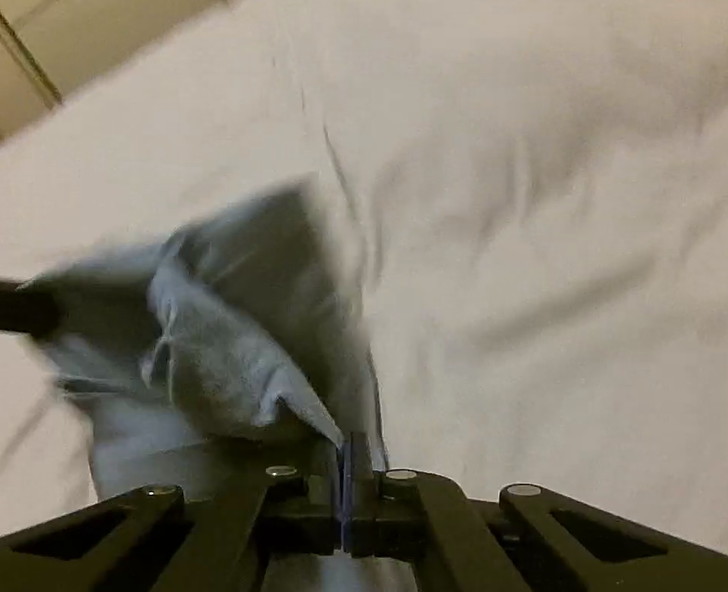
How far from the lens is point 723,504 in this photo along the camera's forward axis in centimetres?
21.3

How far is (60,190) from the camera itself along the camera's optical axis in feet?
2.472

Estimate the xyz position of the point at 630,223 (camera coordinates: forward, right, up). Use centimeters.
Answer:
(35.0, 17.9, 5.0)

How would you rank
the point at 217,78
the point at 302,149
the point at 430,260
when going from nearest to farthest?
the point at 430,260 < the point at 302,149 < the point at 217,78

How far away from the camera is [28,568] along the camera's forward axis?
5.6 centimetres

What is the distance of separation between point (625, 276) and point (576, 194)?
0.086 metres

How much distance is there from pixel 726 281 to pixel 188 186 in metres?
0.528

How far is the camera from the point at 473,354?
0.332m

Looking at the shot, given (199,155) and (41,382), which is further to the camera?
(199,155)

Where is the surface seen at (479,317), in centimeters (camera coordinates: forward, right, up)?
(35.0, 7.2, -1.3)

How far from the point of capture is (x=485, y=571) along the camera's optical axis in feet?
0.216

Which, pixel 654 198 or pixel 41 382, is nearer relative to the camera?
pixel 654 198

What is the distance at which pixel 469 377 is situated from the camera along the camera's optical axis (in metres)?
0.321

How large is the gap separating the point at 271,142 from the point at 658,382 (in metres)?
0.468

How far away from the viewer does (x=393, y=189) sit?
0.455m

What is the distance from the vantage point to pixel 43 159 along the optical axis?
35.20 inches

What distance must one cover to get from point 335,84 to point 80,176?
42.4cm

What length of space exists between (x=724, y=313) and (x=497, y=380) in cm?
14.1

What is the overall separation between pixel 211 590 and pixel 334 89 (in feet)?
1.948

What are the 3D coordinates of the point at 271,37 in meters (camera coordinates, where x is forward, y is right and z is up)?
(0.810, -0.140, 0.404)

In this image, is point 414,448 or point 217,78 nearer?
point 414,448

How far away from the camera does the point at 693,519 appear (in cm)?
21.6

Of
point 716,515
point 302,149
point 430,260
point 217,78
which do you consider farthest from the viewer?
point 217,78
